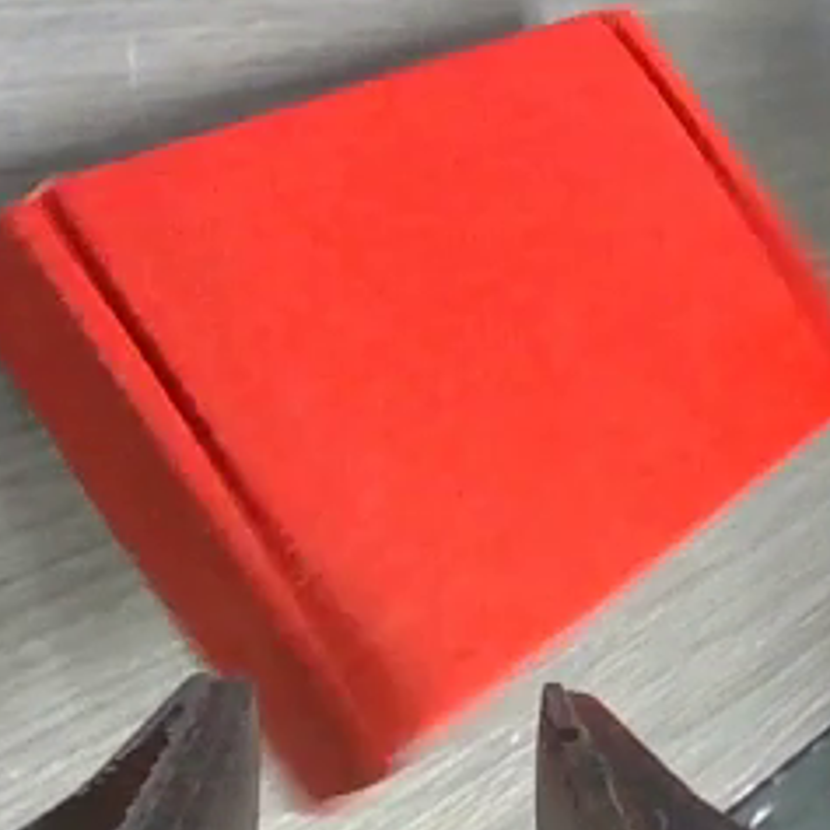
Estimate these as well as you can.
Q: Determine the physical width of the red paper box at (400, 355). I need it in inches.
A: 3.1 in.
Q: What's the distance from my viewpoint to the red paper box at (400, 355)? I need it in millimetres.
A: 184 mm.
